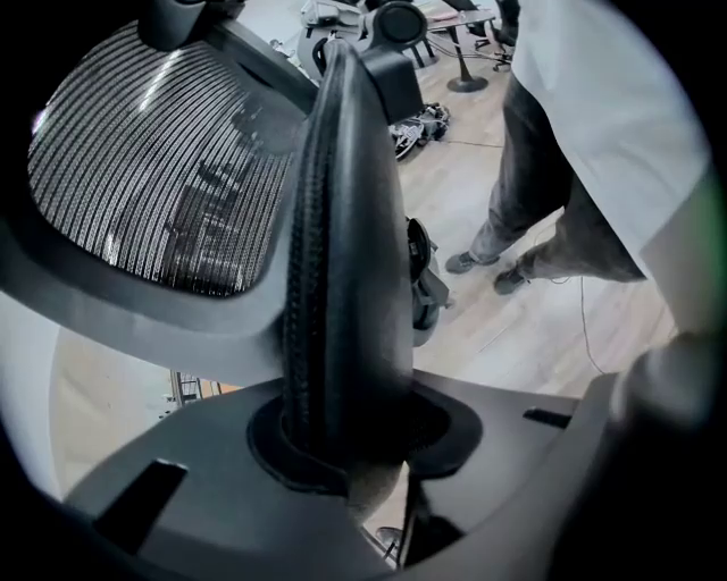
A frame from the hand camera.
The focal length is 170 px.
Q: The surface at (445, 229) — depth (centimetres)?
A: 98.2 centimetres
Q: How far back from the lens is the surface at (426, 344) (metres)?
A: 0.957 metres
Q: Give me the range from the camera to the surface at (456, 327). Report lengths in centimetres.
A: 88.3 centimetres
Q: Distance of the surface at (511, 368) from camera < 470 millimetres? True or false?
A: false
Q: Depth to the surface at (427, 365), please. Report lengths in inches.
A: 36.6 inches
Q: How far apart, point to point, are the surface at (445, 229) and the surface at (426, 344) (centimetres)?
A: 71.7 centimetres
